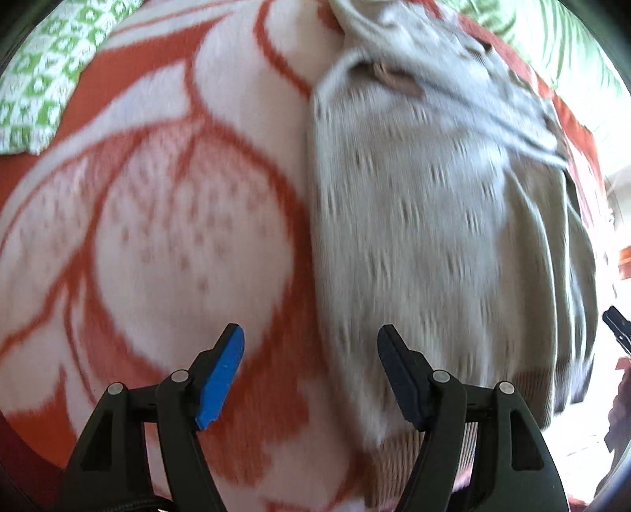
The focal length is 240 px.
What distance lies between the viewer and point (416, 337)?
11.6cm

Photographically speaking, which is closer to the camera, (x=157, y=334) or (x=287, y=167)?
(x=157, y=334)

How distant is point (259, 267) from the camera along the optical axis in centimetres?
14.0

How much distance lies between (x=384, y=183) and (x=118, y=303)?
0.184 metres

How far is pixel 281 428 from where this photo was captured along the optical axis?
0.391 feet

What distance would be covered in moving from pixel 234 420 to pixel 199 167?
0.167 meters

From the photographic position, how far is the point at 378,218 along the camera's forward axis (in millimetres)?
131

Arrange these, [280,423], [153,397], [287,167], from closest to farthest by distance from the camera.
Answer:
[153,397]
[280,423]
[287,167]

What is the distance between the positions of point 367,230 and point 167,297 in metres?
0.125

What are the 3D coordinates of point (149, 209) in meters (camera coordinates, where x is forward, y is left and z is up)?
(0.137, 0.110, 0.038)

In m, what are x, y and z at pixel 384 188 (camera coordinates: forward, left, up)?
(0.134, -0.043, 0.045)

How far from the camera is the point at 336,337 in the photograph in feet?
0.400

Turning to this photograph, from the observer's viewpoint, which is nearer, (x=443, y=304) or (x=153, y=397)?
(x=153, y=397)

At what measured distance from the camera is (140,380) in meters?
0.112

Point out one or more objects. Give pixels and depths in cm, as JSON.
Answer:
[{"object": "orange-and-white blanket", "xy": [166, 221], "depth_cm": 13.8}, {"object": "grey knitted sweater", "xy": [414, 236], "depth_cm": 12.8}]

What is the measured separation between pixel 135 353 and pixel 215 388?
87mm

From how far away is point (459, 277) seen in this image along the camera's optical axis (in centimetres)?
12.5

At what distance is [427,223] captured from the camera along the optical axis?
12.9 cm
